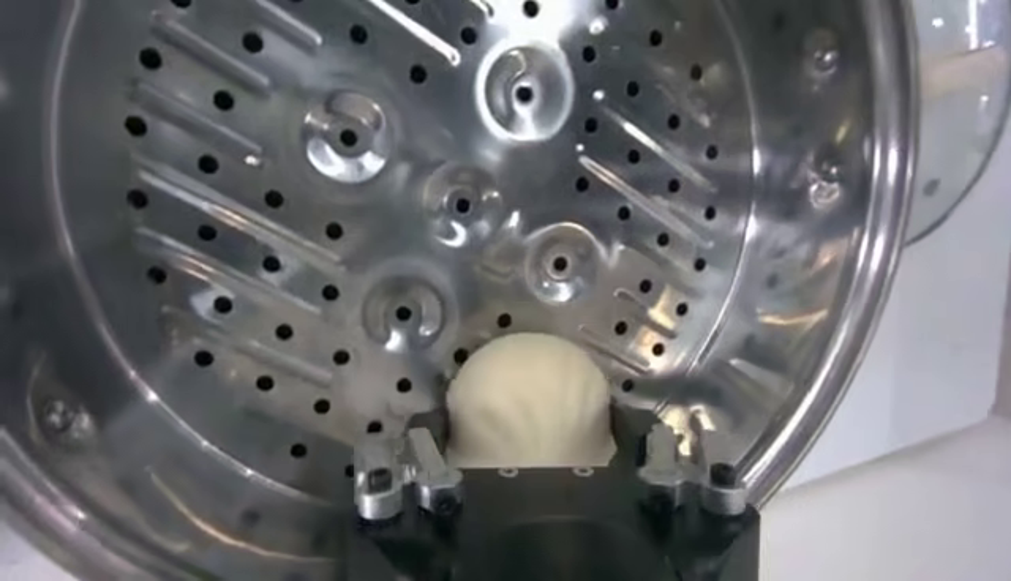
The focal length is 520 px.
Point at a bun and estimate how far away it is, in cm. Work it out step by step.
Pixel: (525, 393)
Edges: (446, 402), (610, 402)
Size in pixels = 610 − 446 = 164 px
True size ≈ 7.0 cm
Distance = focal length × true size / size in pixels = 520 × 7.0 / 164 = 22.2 cm
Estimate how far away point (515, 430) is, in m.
0.206
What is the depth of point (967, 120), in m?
0.453
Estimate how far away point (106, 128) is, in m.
0.171
